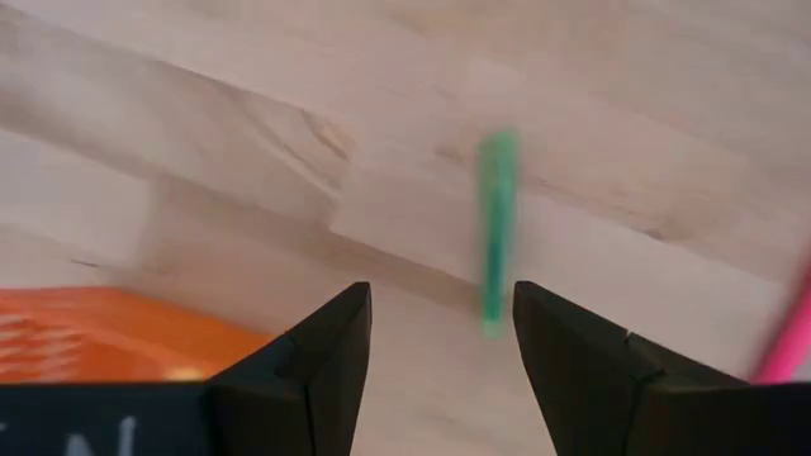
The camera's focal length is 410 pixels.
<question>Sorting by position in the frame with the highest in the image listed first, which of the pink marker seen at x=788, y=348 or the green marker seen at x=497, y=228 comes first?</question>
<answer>The green marker</answer>
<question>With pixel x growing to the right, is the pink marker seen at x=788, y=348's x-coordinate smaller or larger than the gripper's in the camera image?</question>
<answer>Larger</answer>
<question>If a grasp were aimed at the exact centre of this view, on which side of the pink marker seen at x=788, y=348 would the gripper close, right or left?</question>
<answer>Left</answer>
